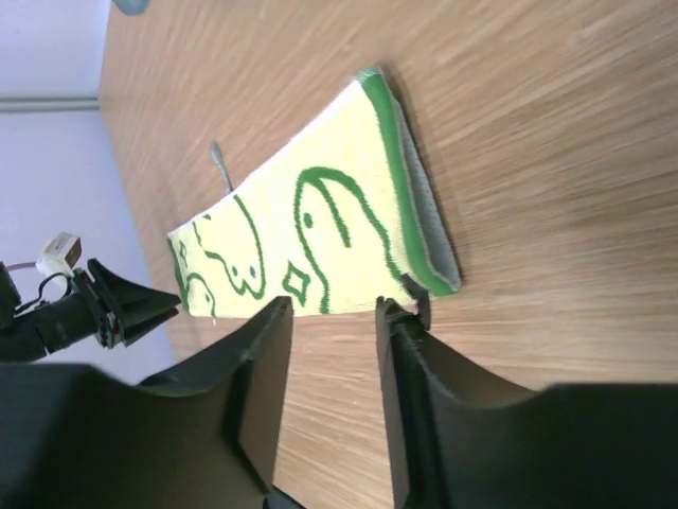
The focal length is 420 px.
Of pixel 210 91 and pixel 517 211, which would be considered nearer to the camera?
pixel 517 211

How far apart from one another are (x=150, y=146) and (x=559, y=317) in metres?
0.597

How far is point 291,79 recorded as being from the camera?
11.01 inches

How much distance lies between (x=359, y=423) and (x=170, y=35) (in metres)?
0.431

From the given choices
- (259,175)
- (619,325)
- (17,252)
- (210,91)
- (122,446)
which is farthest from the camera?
(17,252)

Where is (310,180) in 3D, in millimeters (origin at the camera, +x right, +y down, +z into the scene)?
(-20, -50, 282)

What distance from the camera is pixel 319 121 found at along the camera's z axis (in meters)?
0.261

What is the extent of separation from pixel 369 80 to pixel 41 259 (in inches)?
20.16

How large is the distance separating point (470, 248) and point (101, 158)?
895 millimetres

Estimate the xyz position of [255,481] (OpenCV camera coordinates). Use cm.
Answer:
(-1.7, 4.6, 8.4)

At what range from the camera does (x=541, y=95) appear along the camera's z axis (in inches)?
6.08

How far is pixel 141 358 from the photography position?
0.856 metres

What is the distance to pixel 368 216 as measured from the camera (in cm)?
24.1

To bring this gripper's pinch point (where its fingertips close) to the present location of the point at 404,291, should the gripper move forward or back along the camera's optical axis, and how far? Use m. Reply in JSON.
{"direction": "forward", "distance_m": 0.083}

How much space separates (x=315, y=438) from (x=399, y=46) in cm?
33.7

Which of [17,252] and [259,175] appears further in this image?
[17,252]

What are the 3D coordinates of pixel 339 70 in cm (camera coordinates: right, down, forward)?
(-0.1, -10.6, 24.0)

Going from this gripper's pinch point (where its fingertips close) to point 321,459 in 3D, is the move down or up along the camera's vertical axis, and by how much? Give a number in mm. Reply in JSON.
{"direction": "down", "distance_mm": 176}

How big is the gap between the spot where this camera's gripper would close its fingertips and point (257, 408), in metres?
0.068

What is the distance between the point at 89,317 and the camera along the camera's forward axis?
1.641 ft

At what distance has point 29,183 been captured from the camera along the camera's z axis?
0.792 meters

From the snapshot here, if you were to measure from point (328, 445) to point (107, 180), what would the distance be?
761 millimetres

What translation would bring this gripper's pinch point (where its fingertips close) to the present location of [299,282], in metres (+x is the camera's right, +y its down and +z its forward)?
(-0.030, 0.005, 0.181)

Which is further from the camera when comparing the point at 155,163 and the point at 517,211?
the point at 155,163

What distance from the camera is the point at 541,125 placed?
0.157 m

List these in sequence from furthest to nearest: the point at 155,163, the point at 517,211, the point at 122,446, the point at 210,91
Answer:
the point at 155,163
the point at 210,91
the point at 517,211
the point at 122,446

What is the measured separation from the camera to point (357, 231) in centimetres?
25.4
